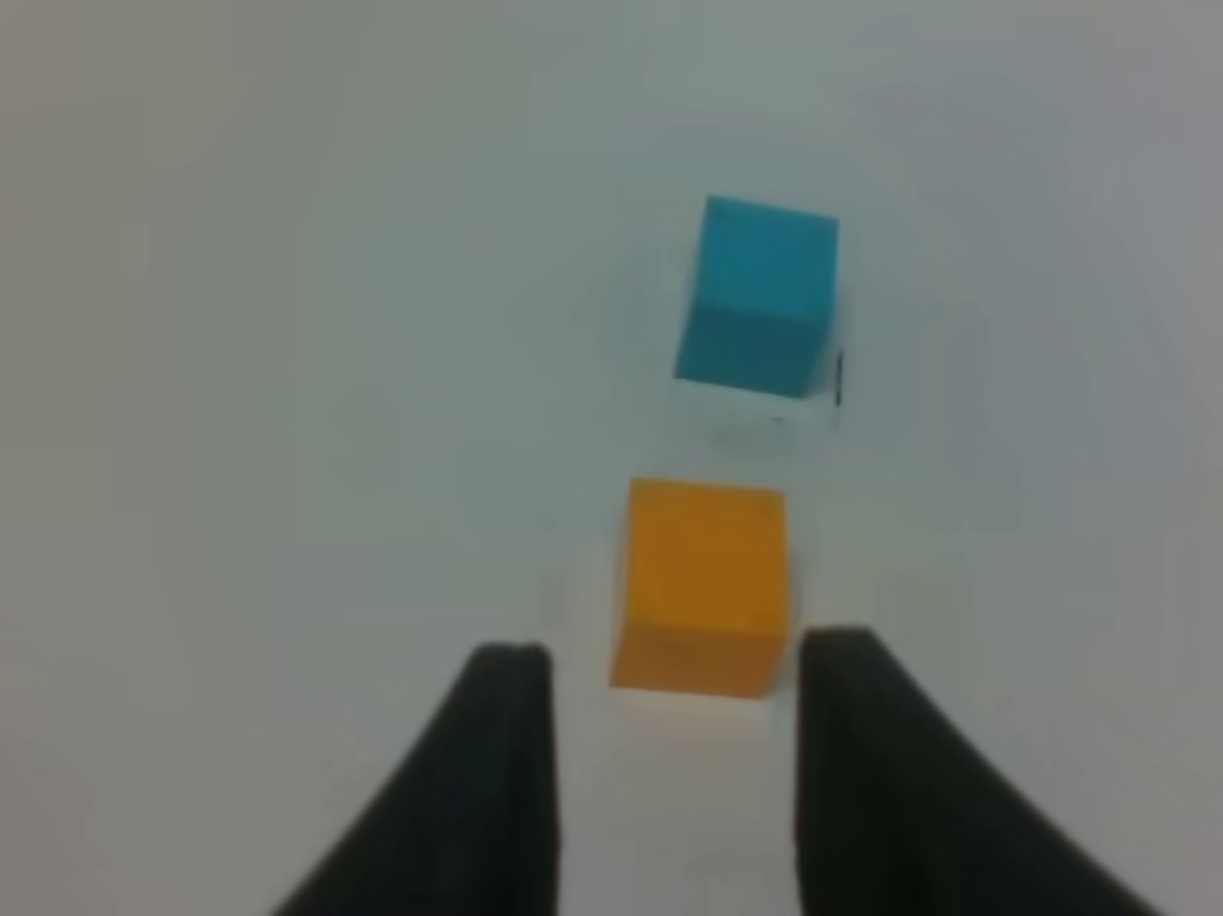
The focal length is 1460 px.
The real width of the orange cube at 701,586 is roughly 4.0 centimeters.
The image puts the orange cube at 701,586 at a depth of 35.0 centimeters.
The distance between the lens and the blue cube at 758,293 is 41.2 centimeters.
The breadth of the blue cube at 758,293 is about 4.1 centimeters.
